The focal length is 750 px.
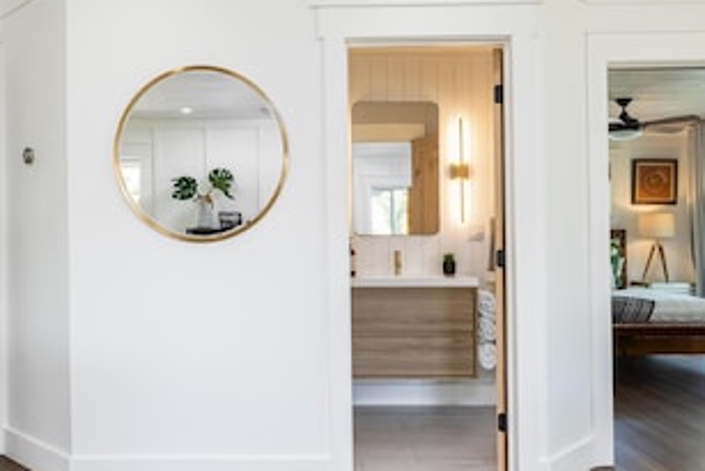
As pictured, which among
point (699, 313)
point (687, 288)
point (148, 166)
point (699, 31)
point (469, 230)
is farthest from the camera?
point (687, 288)

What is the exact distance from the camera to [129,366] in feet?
11.0

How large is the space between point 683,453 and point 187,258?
2879 millimetres

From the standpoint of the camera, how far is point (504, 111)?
3735 mm

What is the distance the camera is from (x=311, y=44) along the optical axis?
11.5 ft

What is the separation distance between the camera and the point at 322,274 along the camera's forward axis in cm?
348

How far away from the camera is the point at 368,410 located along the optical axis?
5.18m

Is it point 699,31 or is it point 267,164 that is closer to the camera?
point 267,164

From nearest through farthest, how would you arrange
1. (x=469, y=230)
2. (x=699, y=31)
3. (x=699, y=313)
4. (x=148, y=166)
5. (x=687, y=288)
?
1. (x=148, y=166)
2. (x=699, y=31)
3. (x=469, y=230)
4. (x=699, y=313)
5. (x=687, y=288)

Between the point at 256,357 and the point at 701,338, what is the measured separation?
4960 millimetres

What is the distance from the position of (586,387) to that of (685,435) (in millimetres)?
1154

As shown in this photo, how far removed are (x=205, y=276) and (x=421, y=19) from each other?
1.55m

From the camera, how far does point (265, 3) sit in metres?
3.48

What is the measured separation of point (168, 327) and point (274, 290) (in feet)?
1.70

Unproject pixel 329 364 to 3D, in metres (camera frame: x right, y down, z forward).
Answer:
(-0.12, 0.60, 3.47)

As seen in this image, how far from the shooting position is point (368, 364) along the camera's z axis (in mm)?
5003

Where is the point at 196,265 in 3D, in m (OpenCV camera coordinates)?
(-0.73, 0.14, 3.41)

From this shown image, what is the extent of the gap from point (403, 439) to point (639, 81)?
414 cm

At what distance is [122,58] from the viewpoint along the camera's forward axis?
3392mm

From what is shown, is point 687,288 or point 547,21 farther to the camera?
point 687,288

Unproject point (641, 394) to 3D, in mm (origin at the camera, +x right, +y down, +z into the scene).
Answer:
(2116, 1194, 5953)

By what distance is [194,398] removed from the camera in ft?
11.1

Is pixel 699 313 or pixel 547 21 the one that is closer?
pixel 547 21
